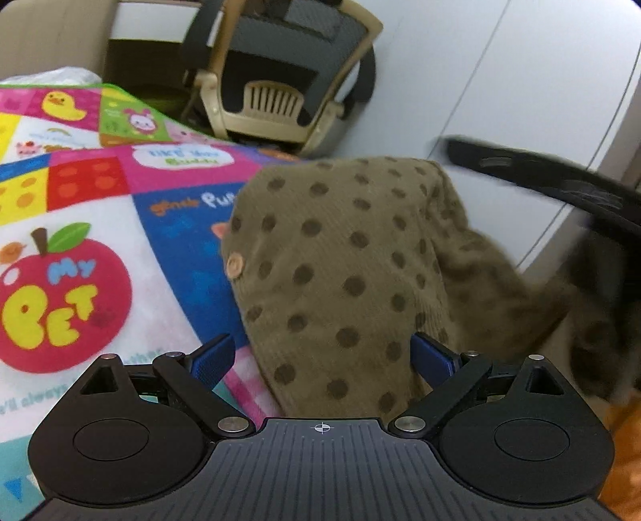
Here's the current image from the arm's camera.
What's the depth of the white wall seen at x=500, y=80 in this frame? Reply in plain English.
Answer:
Relative to the camera, the white wall seen at x=500, y=80 sits at a depth of 513 mm.
What's the depth of the colourful play mat seen at x=80, y=224 in this frame? Reply in plain English.
Answer:
Relative to the camera, the colourful play mat seen at x=80, y=224 sits at a depth of 198 mm.
What's the depth of the surface at x=103, y=158 in this frame? Reply in plain English.
Answer:
Relative to the camera, the surface at x=103, y=158 sits at a depth of 273 mm.
What's the depth of the surface at x=420, y=79 in this frame? Reply in plain English.
Answer:
Relative to the camera, the surface at x=420, y=79 sits at a depth of 712 mm.
What's the depth of the surface at x=472, y=182 in this frame? Reply in plain English.
Answer:
Relative to the camera, the surface at x=472, y=182 sits at a depth of 629 mm.
